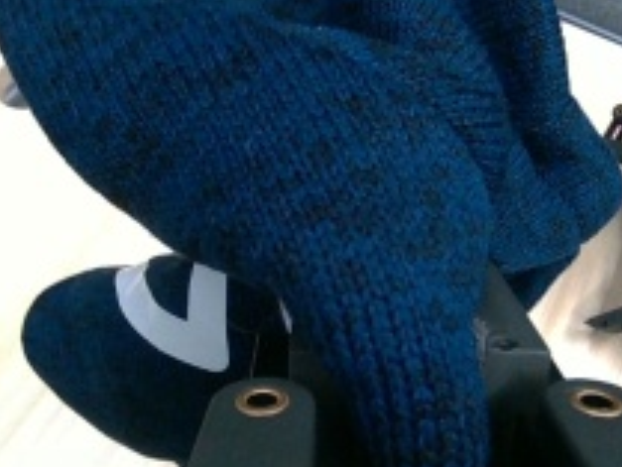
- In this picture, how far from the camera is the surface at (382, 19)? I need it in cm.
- Approximately 11.2 cm
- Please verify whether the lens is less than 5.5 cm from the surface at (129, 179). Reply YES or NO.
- NO
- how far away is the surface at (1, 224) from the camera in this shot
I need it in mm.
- Approximately 410 mm
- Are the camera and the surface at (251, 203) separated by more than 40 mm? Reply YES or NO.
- YES
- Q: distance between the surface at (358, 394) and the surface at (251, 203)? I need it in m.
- Approximately 0.029 m
